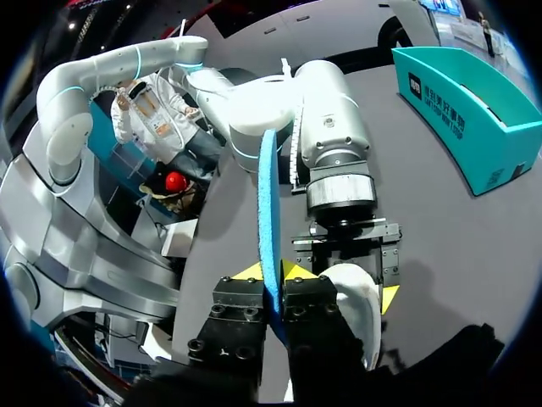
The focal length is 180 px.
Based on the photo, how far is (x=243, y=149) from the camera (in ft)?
0.94

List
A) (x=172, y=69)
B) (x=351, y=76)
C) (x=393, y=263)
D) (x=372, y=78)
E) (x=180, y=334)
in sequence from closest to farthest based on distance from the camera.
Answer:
(x=393, y=263)
(x=180, y=334)
(x=172, y=69)
(x=372, y=78)
(x=351, y=76)

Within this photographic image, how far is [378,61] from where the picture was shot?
1.52m

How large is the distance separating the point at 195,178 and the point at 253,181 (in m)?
1.05

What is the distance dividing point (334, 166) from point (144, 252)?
0.76 meters

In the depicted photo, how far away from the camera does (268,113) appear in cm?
23.1

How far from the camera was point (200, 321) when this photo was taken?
0.904 ft

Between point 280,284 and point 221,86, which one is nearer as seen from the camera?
point 280,284

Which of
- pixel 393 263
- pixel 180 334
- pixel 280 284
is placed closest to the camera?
pixel 280 284

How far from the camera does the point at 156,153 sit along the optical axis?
1087mm

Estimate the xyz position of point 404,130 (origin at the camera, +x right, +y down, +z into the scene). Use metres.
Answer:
(0.286, -0.143, 0.295)

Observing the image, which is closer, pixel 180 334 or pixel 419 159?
pixel 419 159

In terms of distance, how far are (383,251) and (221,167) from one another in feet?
1.68

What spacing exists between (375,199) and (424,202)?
16.8 cm

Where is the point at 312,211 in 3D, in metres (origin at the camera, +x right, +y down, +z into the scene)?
(0.034, 0.013, 0.150)

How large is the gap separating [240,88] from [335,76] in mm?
154

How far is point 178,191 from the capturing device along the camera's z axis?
163.5cm

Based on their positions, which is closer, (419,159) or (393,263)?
(393,263)

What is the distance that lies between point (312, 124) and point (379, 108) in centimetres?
31.3

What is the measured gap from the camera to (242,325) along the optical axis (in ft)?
0.21

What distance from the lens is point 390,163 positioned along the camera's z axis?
10.92 inches

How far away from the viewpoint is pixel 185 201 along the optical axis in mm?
1736

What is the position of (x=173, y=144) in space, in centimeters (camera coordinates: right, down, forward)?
(-70.1, -36.0, 108.7)
